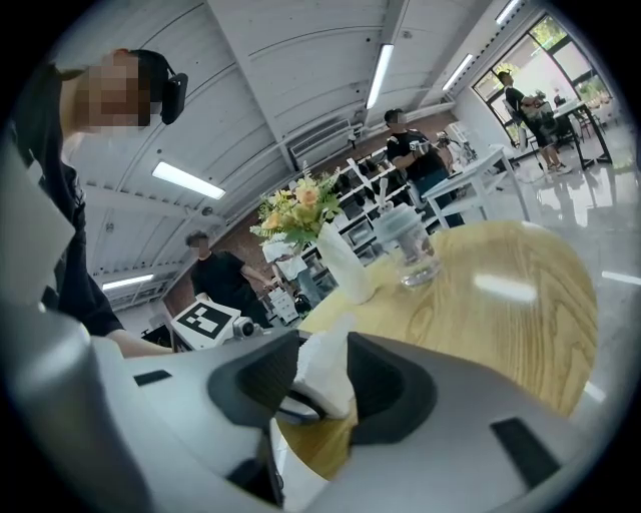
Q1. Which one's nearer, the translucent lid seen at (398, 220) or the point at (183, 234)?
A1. translucent lid seen at (398, 220)

